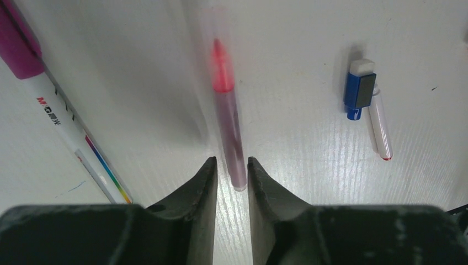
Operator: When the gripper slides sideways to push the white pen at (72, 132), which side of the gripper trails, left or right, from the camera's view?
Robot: right
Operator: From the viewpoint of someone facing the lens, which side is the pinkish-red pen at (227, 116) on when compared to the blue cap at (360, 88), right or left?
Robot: right
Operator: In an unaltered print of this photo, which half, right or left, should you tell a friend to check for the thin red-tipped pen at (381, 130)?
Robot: right
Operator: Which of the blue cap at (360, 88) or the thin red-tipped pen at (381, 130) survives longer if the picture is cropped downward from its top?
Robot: the thin red-tipped pen
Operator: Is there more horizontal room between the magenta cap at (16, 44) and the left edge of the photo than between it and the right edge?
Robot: no
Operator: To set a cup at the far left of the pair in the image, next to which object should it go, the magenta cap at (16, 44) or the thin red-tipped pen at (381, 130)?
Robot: the magenta cap
